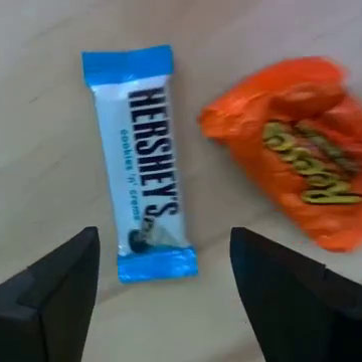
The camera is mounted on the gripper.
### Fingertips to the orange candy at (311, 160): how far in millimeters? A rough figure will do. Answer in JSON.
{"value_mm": 62}

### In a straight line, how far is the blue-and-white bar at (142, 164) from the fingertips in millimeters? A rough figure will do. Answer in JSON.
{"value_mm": 33}

